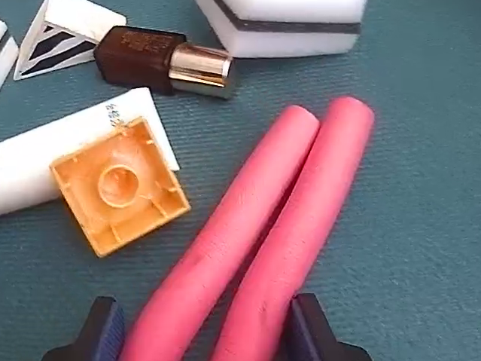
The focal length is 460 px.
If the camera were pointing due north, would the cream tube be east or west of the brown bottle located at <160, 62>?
west
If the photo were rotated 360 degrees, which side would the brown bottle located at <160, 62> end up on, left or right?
left
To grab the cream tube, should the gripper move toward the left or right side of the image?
left
